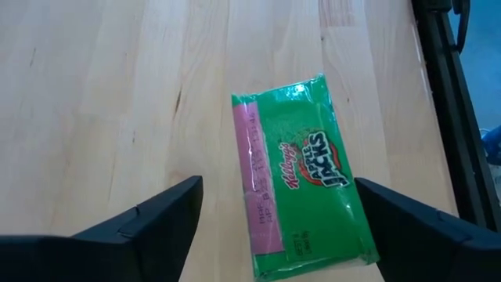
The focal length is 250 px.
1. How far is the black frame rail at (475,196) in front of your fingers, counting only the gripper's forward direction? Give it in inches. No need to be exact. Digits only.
3
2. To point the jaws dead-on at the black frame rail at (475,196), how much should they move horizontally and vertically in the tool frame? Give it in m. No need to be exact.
right by 0.16, down by 0.05
